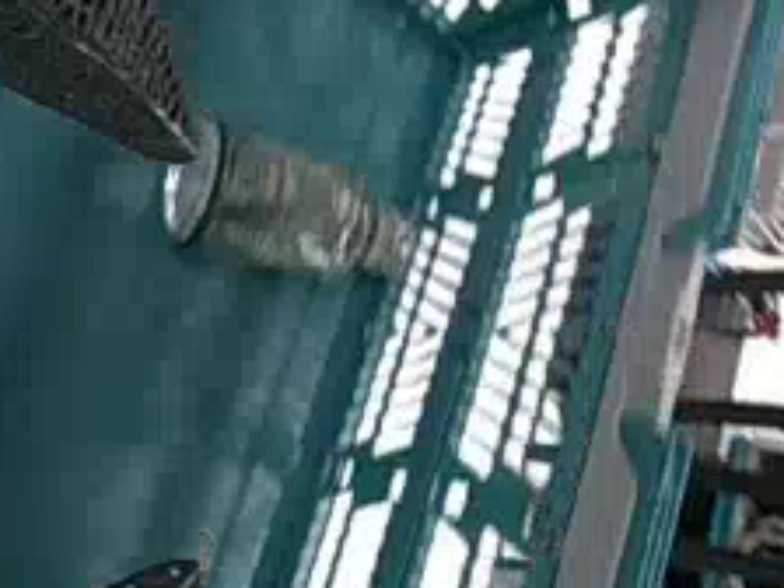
- Ignore everything else; how wide is the bottle at (292, 211)? Measure in inches. A rough figure will do.
- About 3 inches.
- Quick one: depth of the bottle at (292, 211)? Measure in inches. A rough figure will do.
- About 16 inches.
- What is the longest measurement of the bottle at (292, 211)? Measure in inches. A rough figure will do.
- About 6 inches.
